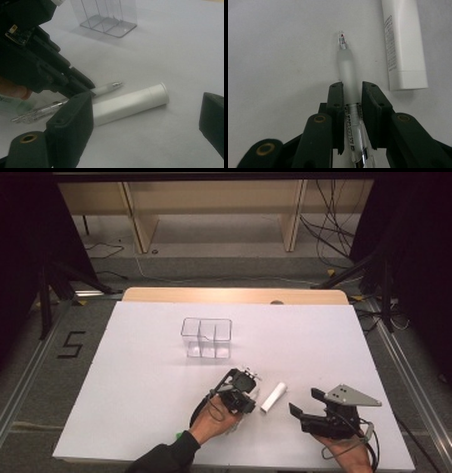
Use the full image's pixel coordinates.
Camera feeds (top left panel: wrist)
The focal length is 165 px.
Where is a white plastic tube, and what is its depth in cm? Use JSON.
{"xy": [130, 104], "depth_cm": 18.3}
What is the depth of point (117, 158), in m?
0.166
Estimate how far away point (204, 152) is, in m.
0.160
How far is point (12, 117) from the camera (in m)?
0.217
